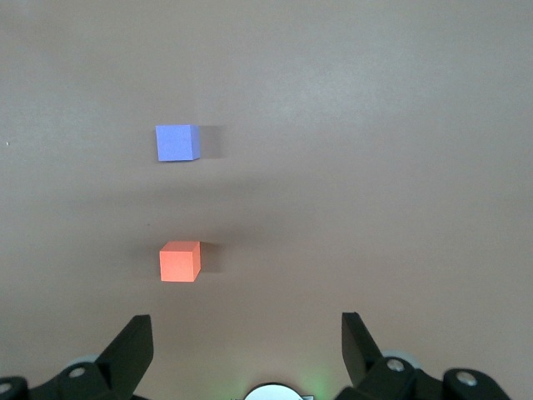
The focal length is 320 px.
What move do the gripper fingers need, in their own frame, to reach the blue block seen at (178,141)?
A) 13.8 cm left / 11.6 cm down / 39.9 cm forward
B) 13.8 cm left / 11.6 cm up / 39.9 cm forward
C) 13.8 cm right / 11.6 cm down / 39.9 cm forward
D) 13.8 cm right / 11.6 cm up / 39.9 cm forward
B)

